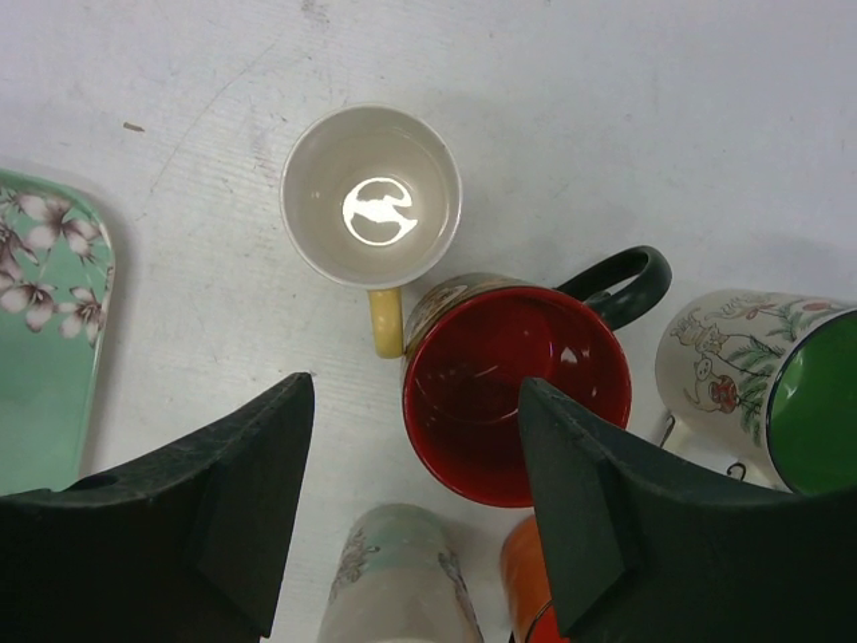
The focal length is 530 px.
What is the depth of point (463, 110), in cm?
32.3
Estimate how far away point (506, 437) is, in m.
0.314
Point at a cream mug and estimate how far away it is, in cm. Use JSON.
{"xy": [370, 188], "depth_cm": 32.5}
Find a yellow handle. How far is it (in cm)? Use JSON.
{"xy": [384, 302], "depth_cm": 24.4}
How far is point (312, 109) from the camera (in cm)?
31.8
